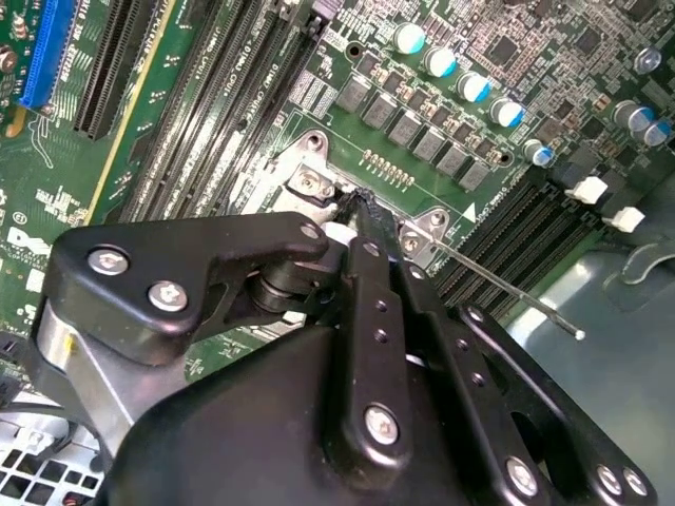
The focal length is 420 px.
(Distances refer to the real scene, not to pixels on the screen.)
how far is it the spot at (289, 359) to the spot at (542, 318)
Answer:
About 14.7 centimetres.
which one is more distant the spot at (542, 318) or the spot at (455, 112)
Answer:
The spot at (542, 318).
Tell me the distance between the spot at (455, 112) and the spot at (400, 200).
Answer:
About 3.7 centimetres.
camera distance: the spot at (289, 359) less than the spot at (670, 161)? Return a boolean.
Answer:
True
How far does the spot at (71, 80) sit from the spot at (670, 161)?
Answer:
About 21.6 centimetres.
